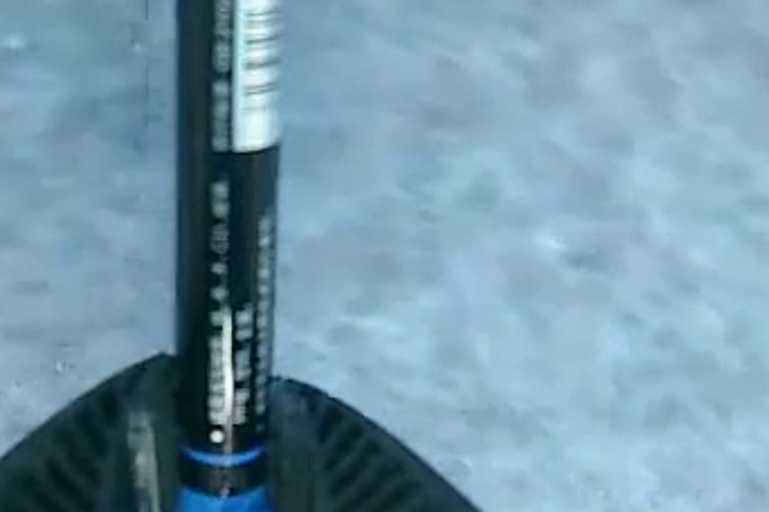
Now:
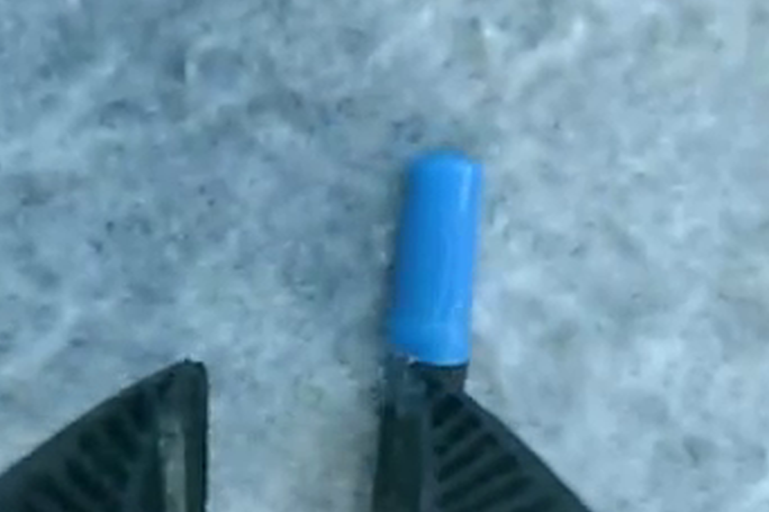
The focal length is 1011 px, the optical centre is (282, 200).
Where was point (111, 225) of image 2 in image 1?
out of view
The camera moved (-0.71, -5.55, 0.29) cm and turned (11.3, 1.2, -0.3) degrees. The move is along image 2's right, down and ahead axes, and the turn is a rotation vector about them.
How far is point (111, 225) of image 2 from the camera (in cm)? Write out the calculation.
Match in image 1: out of view, so can't triangulate
Estimated depth ≈ 12.9 cm
